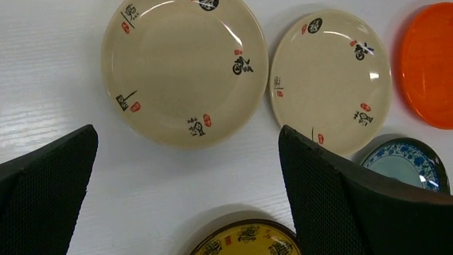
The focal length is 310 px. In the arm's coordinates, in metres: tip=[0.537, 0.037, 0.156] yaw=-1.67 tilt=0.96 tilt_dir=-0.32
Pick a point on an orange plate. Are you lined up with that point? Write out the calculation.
Orange plate: pixel (427, 54)
Spot straight below the gripper: (148, 121)
Error right in the picture: about 0.328 m
Error up in the picture: about 0.077 m
Picture right, in the arm's axes = (cos(yaw), sin(yaw)) = (cos(-1.67), sin(-1.67)) = (-0.099, -0.995)
Picture up, in the arm's axes = (-sin(yaw), cos(yaw)) = (0.995, -0.099)
Move = error right * picture right + error up * picture up = 0.328 * (-0.099, -0.995) + 0.077 * (0.995, -0.099) = (0.044, -0.334) m
New position = tip + move = (0.537, 0.037) + (0.044, -0.334) = (0.581, -0.297) m
Length of the move = sqrt(0.044^2 + (-0.334)^2) = 0.337 m
Lined up (within 0.02 m)? 0.337 >= 0.02, so no
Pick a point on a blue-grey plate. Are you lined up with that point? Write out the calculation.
Blue-grey plate: pixel (404, 159)
Spot straight below the gripper: (148, 121)
Error right in the picture: about 0.295 m
Error up in the picture: about -0.047 m
Picture right, in the arm's axes = (cos(yaw), sin(yaw)) = (cos(-1.67), sin(-1.67)) = (-0.099, -0.995)
Picture up, in the arm's axes = (-sin(yaw), cos(yaw)) = (0.995, -0.099)
Move = error right * picture right + error up * picture up = 0.295 * (-0.099, -0.995) + (-0.047) * (0.995, -0.099) = (-0.076, -0.289) m
New position = tip + move = (0.537, 0.037) + (-0.076, -0.289) = (0.461, -0.252) m
Length of the move = sqrt((-0.076)^2 + (-0.289)^2) = 0.299 m
Lined up (within 0.02 m)? 0.299 >= 0.02, so no
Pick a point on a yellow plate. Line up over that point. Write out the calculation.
Yellow plate: pixel (250, 251)
Spot straight below the gripper: (148, 121)
Error right in the picture: about 0.101 m
Error up in the picture: about -0.128 m
Picture right, in the arm's axes = (cos(yaw), sin(yaw)) = (cos(-1.67), sin(-1.67)) = (-0.099, -0.995)
Picture up, in the arm's axes = (-sin(yaw), cos(yaw)) = (0.995, -0.099)
Move = error right * picture right + error up * picture up = 0.101 * (-0.099, -0.995) + (-0.128) * (0.995, -0.099) = (-0.137, -0.088) m
New position = tip + move = (0.537, 0.037) + (-0.137, -0.088) = (0.400, -0.051) m
Length of the move = sqrt((-0.137)^2 + (-0.088)^2) = 0.163 m
Lined up before the move (within 0.02 m)? 0.163 >= 0.02, so no
